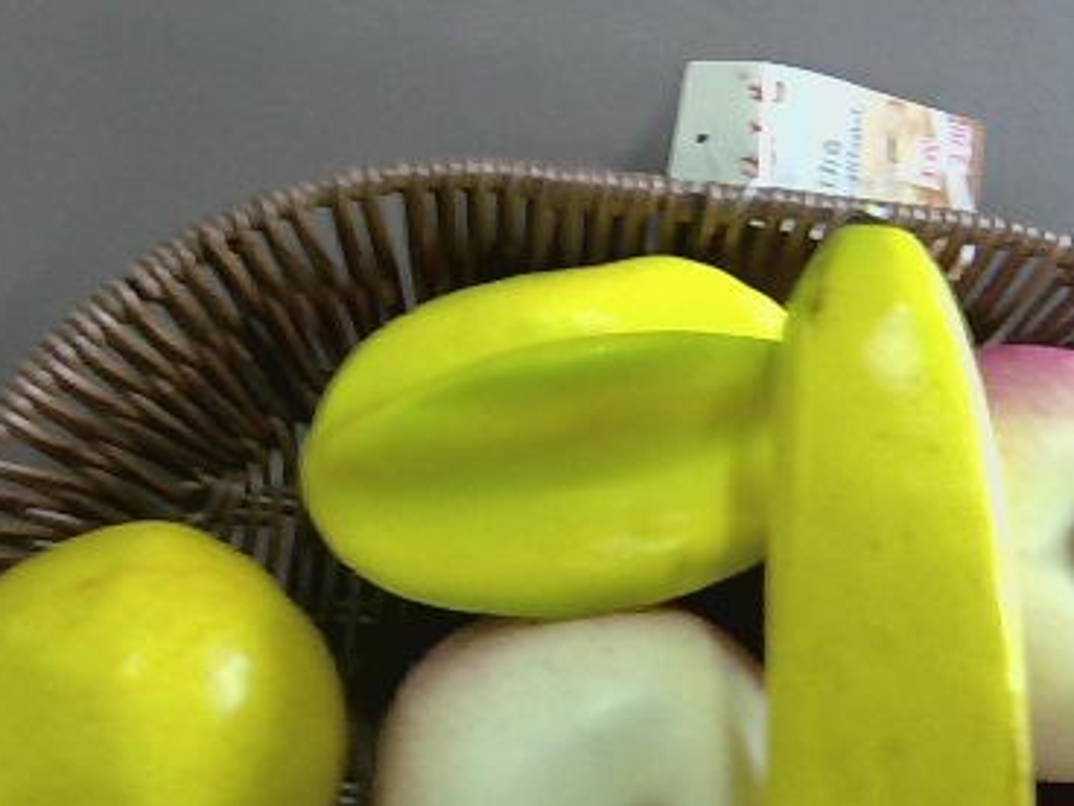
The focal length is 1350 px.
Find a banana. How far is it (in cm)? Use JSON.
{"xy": [900, 754], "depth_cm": 19.5}
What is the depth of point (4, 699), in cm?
22.7
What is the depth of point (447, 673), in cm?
24.4
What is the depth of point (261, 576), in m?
0.250
